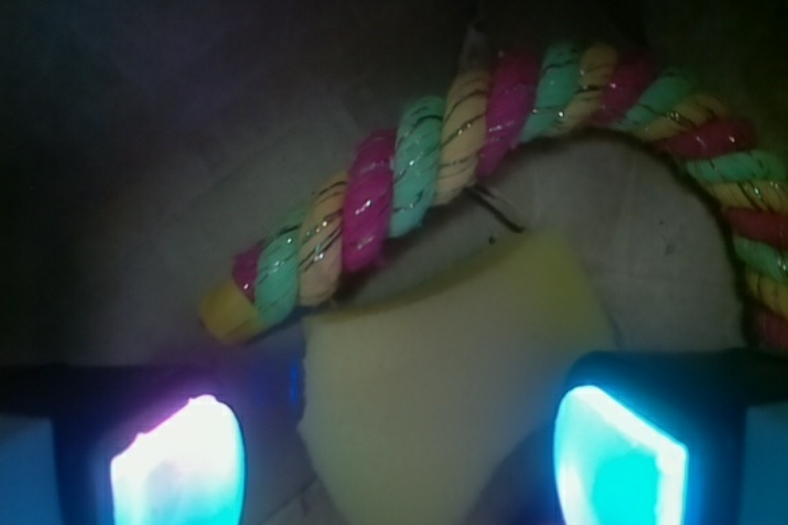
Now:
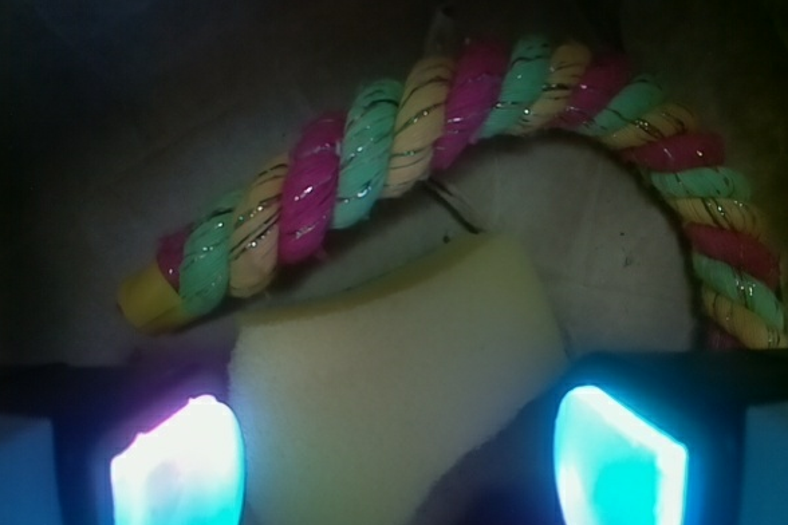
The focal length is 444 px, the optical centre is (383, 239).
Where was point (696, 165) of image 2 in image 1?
[729, 151]
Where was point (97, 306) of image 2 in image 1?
[178, 322]
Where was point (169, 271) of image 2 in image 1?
[245, 286]
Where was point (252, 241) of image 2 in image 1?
[319, 254]
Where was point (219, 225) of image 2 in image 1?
[288, 241]
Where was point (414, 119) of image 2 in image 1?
[459, 132]
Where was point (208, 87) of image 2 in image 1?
[264, 117]
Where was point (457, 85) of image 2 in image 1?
[495, 96]
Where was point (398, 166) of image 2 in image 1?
[446, 176]
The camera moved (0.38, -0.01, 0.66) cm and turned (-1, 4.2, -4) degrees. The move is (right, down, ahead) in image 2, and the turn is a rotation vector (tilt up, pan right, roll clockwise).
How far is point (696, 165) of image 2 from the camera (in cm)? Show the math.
In image 1: (729, 151)
Lens distortion: too large to triangulate
Depth by eye ≈ 9.1 cm
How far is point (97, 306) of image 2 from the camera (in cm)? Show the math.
In image 1: (178, 322)
Lens distortion: too large to triangulate
Depth by eye ≈ 8.0 cm
